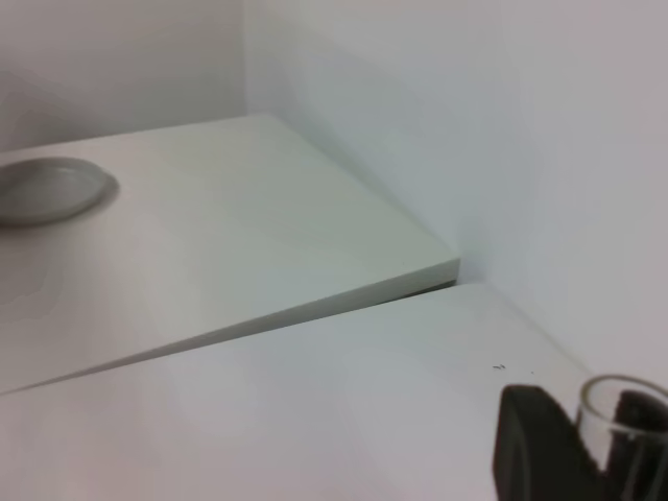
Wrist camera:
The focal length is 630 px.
farther from camera (pixel [418, 137] vs pixel [136, 317]):
Pixel [418, 137]
pixel [327, 208] vs pixel [238, 272] depth delta:
147 mm
depth at pixel [621, 184]:
541 mm
camera depth of pixel [125, 121]:
1306 mm
